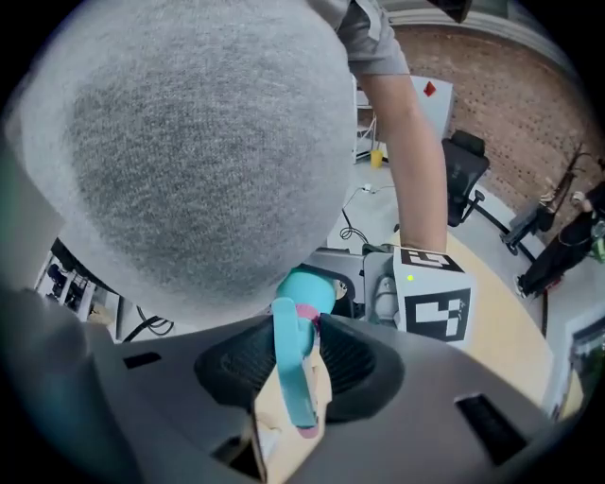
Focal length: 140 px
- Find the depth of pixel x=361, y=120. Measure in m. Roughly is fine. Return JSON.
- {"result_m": 2.27}
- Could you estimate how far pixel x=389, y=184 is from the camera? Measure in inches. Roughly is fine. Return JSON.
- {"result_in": 82}
